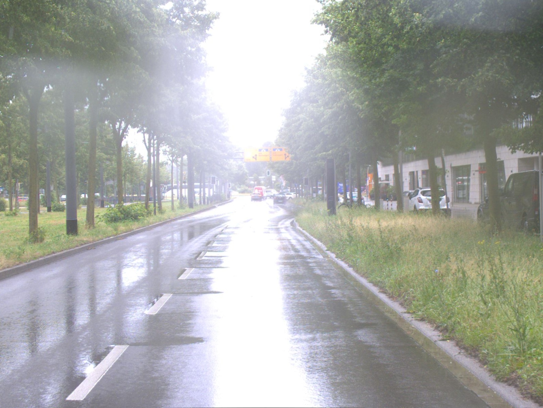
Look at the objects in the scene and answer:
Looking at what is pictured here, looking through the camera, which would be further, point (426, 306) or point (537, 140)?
point (537, 140)

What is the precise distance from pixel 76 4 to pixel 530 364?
510 inches

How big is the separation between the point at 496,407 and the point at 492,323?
2.16 meters

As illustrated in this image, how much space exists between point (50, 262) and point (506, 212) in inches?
495

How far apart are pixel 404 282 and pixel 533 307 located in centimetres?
550

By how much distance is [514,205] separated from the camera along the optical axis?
30014 millimetres

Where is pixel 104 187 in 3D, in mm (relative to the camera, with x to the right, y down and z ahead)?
(-5735, -559, 39802)

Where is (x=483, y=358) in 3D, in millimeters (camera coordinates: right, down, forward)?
(1845, 1336, 10157)

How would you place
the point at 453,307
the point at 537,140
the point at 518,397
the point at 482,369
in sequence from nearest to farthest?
the point at 518,397 < the point at 482,369 < the point at 453,307 < the point at 537,140

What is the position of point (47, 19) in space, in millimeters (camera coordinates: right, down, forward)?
(-3983, -3241, 20582)

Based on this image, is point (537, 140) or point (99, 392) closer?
point (99, 392)

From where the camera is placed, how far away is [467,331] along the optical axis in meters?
11.2

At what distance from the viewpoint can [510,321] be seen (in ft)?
36.1

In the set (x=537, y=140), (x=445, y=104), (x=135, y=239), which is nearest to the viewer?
(x=537, y=140)

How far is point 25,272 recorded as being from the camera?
68.1 feet

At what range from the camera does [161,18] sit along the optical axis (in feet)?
102

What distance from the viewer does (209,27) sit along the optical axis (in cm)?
4036

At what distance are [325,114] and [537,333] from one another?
159ft

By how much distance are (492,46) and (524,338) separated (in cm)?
1229

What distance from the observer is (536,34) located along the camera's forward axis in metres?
18.0

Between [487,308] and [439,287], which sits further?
[439,287]

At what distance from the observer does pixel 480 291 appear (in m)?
13.1

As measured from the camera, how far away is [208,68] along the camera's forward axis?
3983 centimetres
